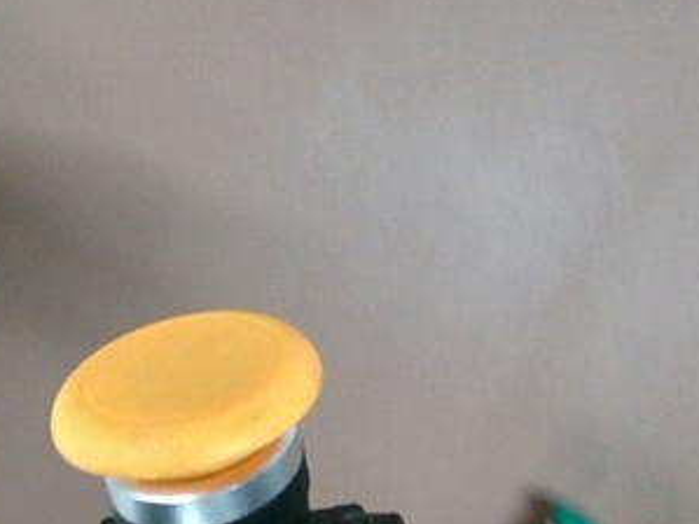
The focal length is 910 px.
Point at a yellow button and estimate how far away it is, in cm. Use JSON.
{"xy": [192, 394], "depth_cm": 12.8}
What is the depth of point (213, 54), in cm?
48.2
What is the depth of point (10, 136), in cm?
47.6
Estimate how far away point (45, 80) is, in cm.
47.4
